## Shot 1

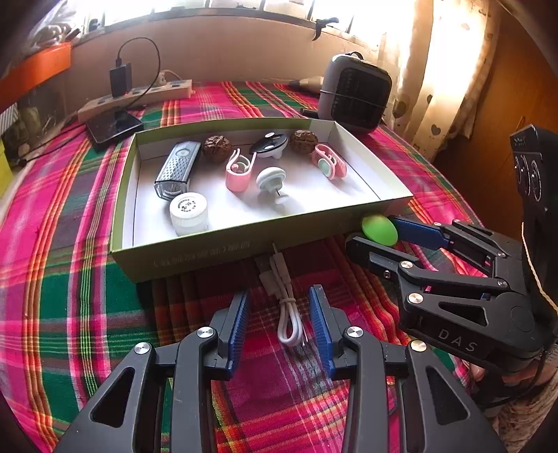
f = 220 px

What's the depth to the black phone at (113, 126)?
21.7 cm.
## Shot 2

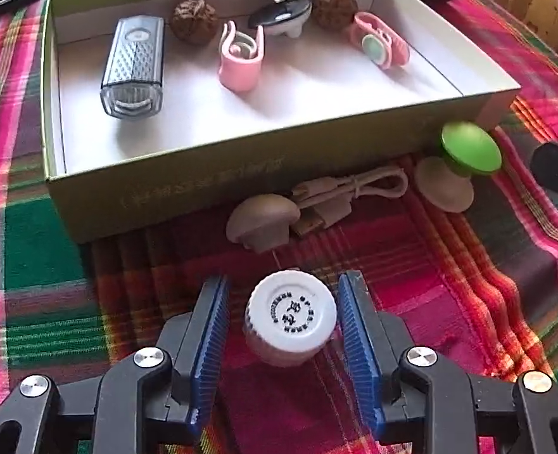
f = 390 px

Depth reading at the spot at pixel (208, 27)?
19.7 cm.
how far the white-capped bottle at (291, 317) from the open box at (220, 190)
5.5 cm.
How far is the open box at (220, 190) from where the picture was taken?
14.2 cm.
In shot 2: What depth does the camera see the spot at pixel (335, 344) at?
13.0 cm.
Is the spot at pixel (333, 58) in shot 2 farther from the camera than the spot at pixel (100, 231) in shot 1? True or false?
True.
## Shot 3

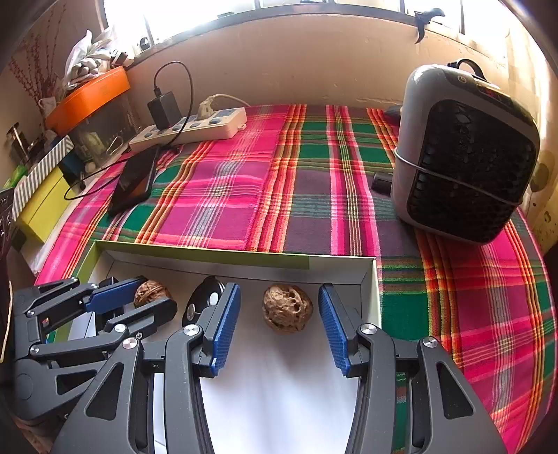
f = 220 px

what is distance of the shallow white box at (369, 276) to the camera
11.2 cm.
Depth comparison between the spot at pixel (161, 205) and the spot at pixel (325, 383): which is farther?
The spot at pixel (161, 205).
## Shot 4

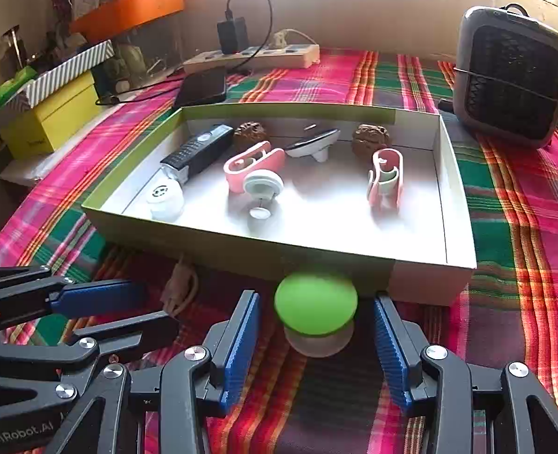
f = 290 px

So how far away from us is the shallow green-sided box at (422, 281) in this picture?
11.7 cm.
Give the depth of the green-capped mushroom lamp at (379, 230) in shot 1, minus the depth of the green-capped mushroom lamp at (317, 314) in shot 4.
3.7 cm.
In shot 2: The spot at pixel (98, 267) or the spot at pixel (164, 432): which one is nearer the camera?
The spot at pixel (164, 432).
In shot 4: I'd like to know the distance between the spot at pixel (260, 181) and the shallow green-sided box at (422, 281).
11.2 cm.
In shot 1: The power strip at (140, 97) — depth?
28.1 cm.
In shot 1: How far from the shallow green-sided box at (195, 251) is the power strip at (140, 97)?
38.7 cm.
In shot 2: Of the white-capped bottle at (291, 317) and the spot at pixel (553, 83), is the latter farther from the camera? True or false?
True.
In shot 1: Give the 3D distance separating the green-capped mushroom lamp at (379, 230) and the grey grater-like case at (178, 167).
16.3 cm.
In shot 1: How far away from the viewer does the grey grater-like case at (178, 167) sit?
15.3 cm.
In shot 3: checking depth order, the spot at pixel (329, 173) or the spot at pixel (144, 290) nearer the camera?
The spot at pixel (144, 290).
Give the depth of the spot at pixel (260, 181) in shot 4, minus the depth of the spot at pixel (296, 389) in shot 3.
7.6 cm.
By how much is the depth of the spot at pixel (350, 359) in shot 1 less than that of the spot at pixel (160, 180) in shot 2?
5.7 cm.
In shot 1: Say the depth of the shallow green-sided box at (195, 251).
11.3 cm.
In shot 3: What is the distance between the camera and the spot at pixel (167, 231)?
19.7 cm.
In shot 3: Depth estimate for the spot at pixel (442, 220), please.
13.0 cm.
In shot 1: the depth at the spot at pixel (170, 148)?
19.1 cm.
